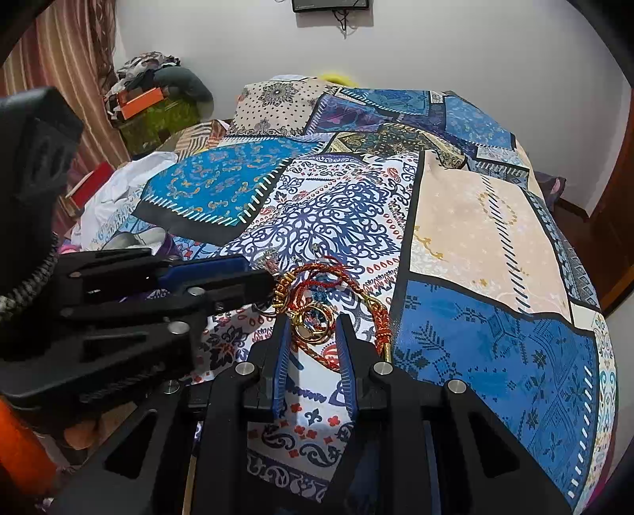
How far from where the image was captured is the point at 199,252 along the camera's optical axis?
0.751 ft

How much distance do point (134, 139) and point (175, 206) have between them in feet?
5.284

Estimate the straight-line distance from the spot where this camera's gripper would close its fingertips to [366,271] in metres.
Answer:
0.050

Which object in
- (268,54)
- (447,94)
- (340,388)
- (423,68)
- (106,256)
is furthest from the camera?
(268,54)

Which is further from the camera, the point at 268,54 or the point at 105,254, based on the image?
the point at 268,54

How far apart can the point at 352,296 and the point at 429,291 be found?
0.047m

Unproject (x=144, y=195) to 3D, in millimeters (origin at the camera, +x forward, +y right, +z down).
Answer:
(307, -254, -104)

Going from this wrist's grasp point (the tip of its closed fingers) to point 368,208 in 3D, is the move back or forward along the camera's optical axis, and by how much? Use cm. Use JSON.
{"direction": "forward", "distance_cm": 5.0}

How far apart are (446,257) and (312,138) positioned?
1.192 ft

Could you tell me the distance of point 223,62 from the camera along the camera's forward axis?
3.712 feet

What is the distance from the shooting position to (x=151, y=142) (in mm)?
1232

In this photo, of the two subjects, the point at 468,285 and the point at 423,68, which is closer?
the point at 468,285

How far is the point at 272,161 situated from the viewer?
321 mm

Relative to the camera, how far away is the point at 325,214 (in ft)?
0.573

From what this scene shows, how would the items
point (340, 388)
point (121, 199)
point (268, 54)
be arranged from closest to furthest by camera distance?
1. point (340, 388)
2. point (121, 199)
3. point (268, 54)

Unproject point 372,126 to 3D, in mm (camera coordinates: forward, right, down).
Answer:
(408, 121, -259)

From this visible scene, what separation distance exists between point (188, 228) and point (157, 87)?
1504mm

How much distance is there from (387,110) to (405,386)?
0.690 m

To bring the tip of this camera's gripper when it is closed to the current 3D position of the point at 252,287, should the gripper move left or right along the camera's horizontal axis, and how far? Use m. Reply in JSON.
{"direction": "left", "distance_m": 0.031}

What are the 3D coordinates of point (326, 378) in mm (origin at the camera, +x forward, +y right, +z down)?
(104, 8, 54)

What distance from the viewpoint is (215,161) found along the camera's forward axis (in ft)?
1.105

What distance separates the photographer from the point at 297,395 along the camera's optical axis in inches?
3.85

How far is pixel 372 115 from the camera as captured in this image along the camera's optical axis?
531 mm

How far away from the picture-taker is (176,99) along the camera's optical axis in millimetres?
1188

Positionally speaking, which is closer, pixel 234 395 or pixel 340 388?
pixel 234 395

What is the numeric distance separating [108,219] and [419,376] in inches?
18.87

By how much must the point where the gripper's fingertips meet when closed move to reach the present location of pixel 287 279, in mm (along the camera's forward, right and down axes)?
(15, -14, -26)
